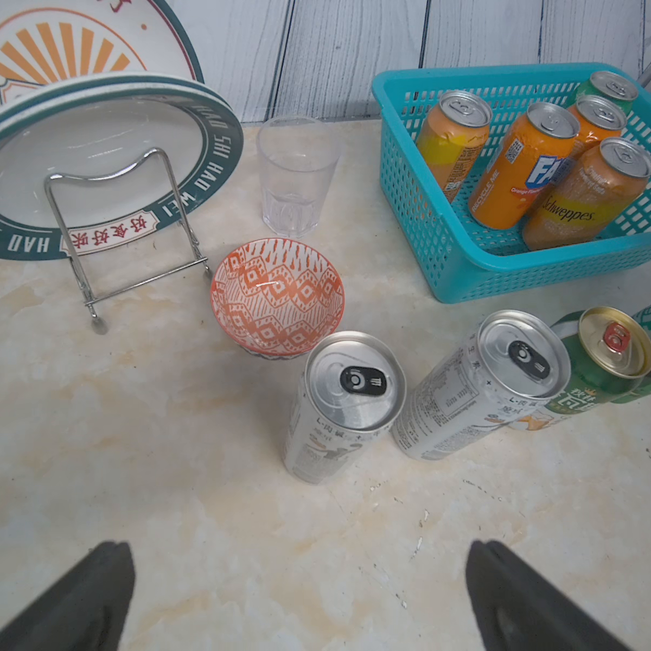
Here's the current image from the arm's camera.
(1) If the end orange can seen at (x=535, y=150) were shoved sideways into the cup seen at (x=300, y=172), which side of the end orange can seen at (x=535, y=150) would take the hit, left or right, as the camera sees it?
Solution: Left.
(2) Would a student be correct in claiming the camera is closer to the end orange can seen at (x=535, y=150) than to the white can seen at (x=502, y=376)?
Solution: No.
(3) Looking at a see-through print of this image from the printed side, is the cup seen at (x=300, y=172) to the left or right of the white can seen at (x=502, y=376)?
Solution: Left.
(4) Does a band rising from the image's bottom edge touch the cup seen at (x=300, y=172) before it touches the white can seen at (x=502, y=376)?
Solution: No.
